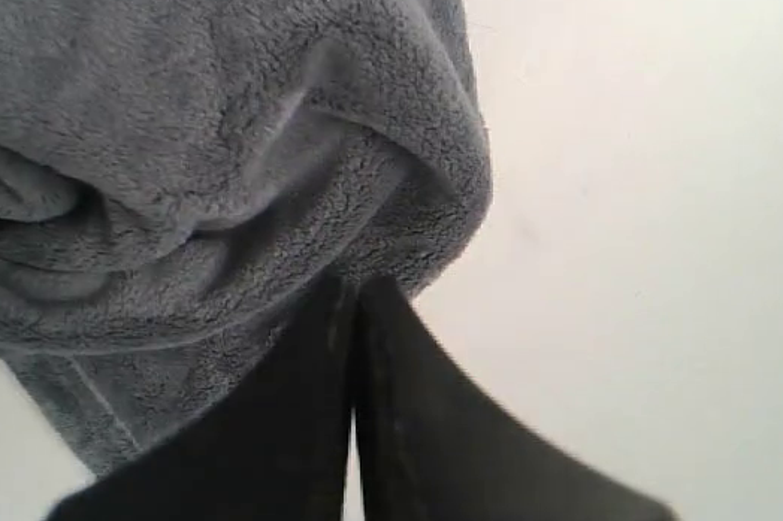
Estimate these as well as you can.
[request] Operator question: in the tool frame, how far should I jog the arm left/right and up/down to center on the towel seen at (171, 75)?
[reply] Left 4.4 cm, up 3.1 cm
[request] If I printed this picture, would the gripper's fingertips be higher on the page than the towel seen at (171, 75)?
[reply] No
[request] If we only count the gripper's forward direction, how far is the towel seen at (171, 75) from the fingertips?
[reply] 7.7 cm
